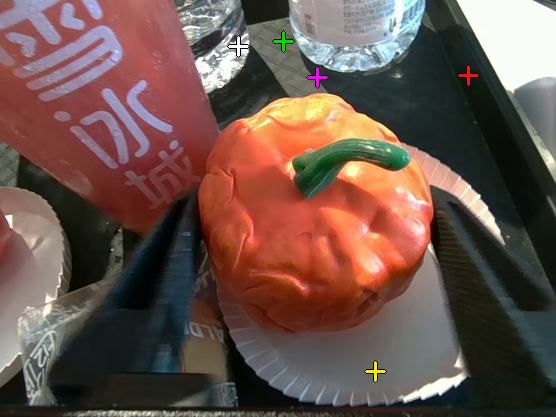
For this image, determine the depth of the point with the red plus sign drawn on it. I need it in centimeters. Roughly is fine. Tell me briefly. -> About 18 cm.
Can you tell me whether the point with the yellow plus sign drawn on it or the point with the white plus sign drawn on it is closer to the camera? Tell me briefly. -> Going with the point with the yellow plus sign drawn on it.
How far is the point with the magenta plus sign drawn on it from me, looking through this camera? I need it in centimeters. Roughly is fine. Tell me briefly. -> Close to 20 cm.
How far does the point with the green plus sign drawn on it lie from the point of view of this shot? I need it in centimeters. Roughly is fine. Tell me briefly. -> Roughly 22 cm from the viewpoint.
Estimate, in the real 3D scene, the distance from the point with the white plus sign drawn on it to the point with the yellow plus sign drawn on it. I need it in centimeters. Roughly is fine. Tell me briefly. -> About 17 cm.
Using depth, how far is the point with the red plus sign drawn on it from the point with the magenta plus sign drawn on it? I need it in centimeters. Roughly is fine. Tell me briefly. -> The distance is about 7 cm.
